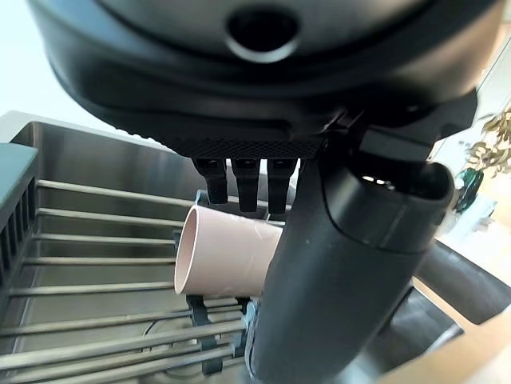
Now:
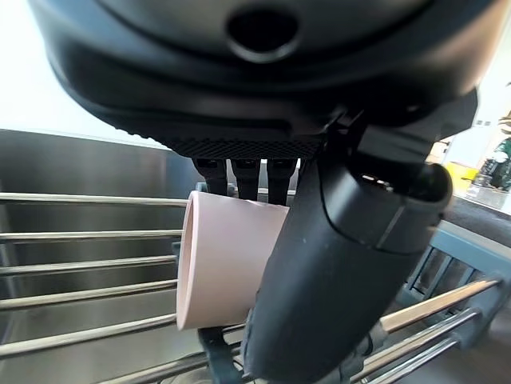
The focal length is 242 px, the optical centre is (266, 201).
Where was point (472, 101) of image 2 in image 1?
on the gripper
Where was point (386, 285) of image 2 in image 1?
on the gripper
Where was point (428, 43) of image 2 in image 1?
on the gripper
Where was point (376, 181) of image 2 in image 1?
on the gripper
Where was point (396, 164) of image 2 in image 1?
on the gripper
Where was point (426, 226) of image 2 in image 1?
on the gripper
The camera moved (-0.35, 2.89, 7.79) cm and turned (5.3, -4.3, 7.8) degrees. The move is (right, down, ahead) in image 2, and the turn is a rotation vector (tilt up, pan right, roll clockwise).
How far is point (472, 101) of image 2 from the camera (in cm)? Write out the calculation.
Same point in image 1: it moves with the camera, so can't triangulate
Estimated depth ~ 6.0 cm
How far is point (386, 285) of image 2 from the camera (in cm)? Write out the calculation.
Same point in image 1: it moves with the camera, so can't triangulate
Estimated depth ~ 7.6 cm
